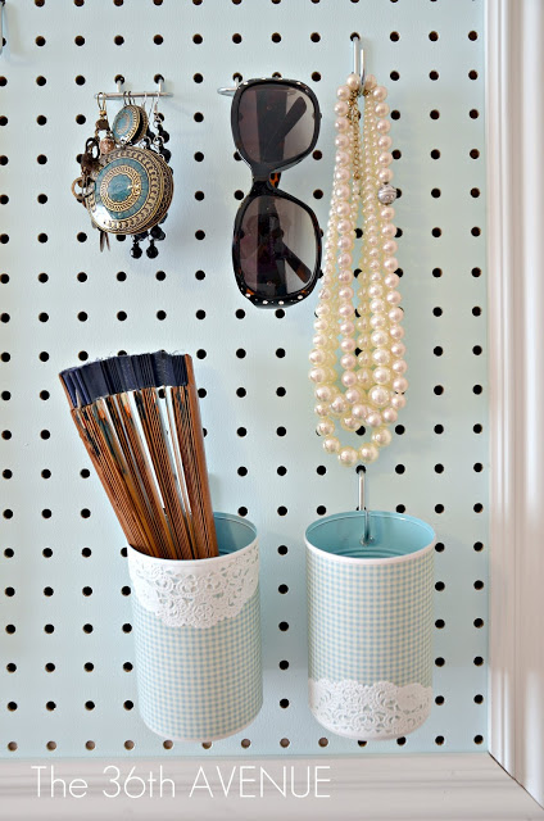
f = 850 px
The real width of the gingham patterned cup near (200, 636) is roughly 0.075 m.
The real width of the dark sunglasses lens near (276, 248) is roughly 0.062 m.
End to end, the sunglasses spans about 0.138 m.
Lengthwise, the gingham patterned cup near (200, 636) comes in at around 0.136 m.
